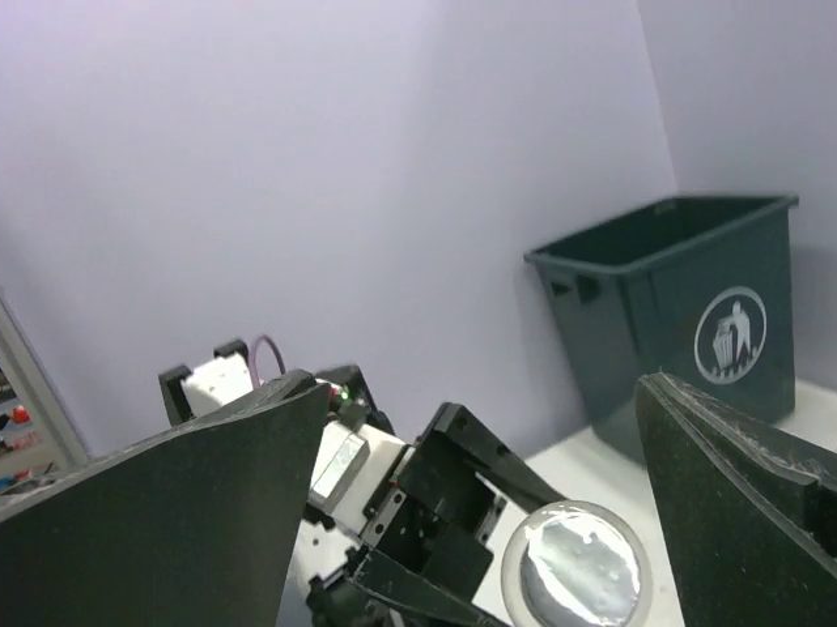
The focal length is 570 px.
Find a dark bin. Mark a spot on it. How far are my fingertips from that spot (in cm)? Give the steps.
Where the fingertips would meet: at (478, 382), depth ≈ 14.9 cm
Dark bin: at (666, 280), depth ≈ 69.5 cm
Forward = object depth - fingertip depth = 69.5 - 14.9 = 54.6 cm
Right of the fingertips ≈ 21.8 cm
Down from the fingertips ≈ -5.8 cm
Total distance = √(forward² + right² + down²) = √(54.6² + 21.8² + (-5.8)²) = 59.1 cm
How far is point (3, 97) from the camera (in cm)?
64.2
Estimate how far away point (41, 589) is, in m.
0.06
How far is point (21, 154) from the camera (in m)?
0.66
